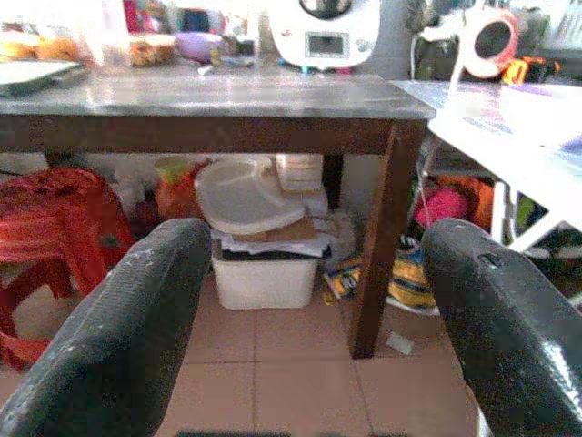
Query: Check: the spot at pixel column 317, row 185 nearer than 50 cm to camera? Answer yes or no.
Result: no
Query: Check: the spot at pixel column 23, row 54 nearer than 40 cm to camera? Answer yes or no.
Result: no
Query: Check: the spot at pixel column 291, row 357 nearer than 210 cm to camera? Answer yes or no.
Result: yes
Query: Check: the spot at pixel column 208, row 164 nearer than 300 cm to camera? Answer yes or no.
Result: yes
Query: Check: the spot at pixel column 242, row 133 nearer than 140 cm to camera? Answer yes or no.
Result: yes
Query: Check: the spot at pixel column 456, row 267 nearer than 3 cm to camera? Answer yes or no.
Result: no
